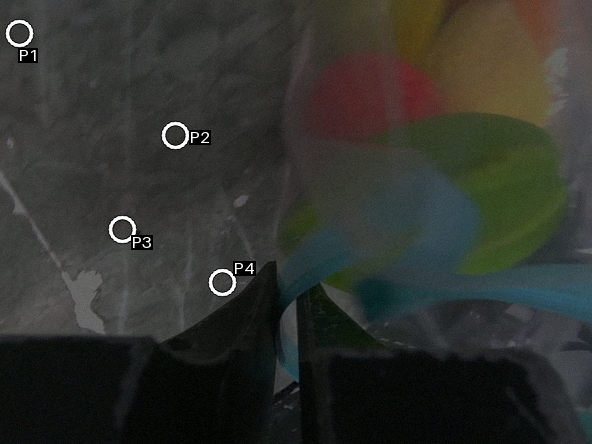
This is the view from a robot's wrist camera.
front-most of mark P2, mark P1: Mark P1
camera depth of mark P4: 212mm
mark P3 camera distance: 176mm
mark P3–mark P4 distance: 59mm
